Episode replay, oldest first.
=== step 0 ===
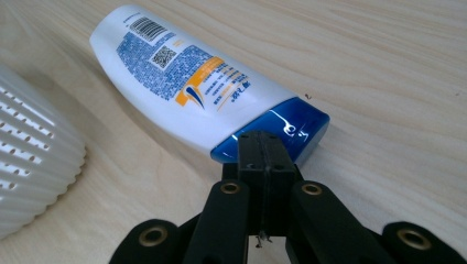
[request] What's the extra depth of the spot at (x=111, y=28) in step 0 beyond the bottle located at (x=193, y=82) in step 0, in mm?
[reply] 33 mm.
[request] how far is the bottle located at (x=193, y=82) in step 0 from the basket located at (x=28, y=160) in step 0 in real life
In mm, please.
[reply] 90 mm.
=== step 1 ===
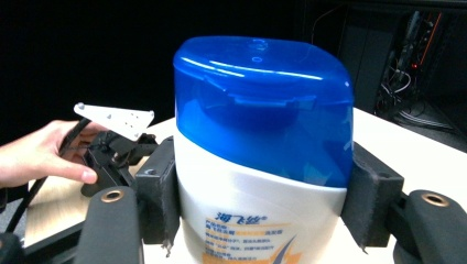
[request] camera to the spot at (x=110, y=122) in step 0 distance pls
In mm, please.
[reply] 171 mm.
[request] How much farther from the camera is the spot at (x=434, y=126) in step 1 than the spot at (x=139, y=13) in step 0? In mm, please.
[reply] 1215 mm.
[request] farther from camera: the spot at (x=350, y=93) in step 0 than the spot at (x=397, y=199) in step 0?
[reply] Yes.
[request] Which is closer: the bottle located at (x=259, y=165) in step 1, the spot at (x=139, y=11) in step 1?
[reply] The bottle located at (x=259, y=165) in step 1.
